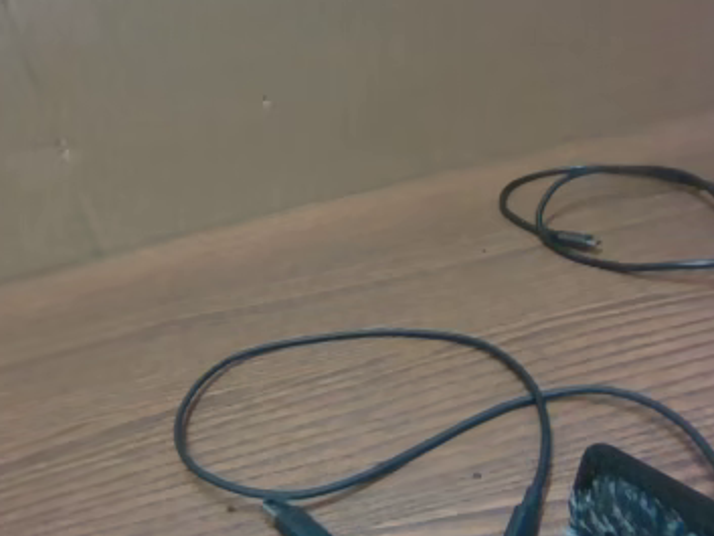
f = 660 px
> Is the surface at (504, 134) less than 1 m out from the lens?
Yes
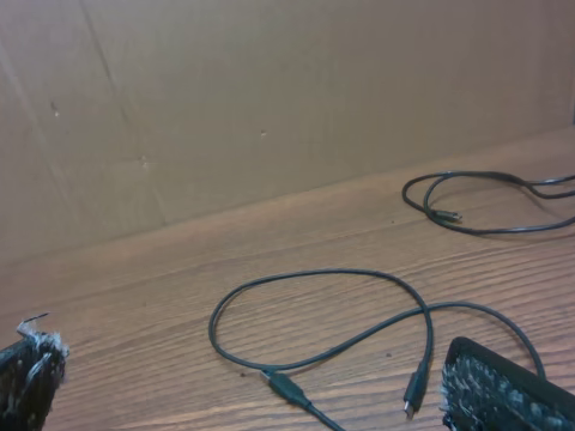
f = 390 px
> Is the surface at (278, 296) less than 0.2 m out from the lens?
No
